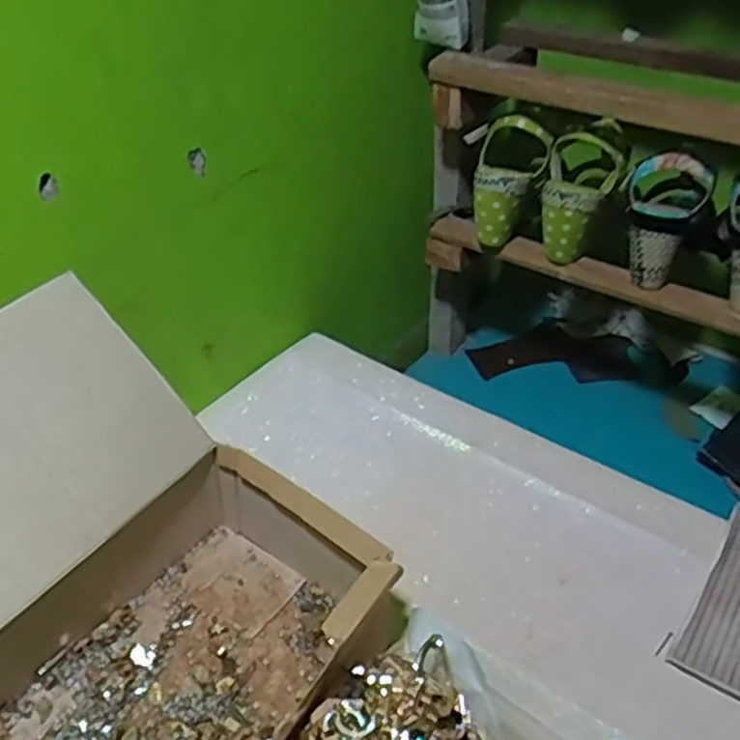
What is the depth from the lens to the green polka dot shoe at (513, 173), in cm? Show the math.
Edge pixels: (524, 115), (488, 248)
Real size across the line of sight ~ 15.8 cm
Size in pixels = sqrt((524 - 488)**2 + (248 - 115)**2) = 138 px
Focal length ~ 770 px
Distance from the camera = focal length * real size / size in pixels = 770 * 15.8 / 138 = 88.2 cm
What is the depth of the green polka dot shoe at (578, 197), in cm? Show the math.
Edge pixels: (605, 138), (548, 259)
Real size across the line of sight ~ 14.6 cm
Size in pixels = sqrt((605 - 548)**2 + (259 - 138)**2) = 134 px
Distance from the camera = focal length * real size / size in pixels = 770 * 14.6 / 134 = 83.9 cm
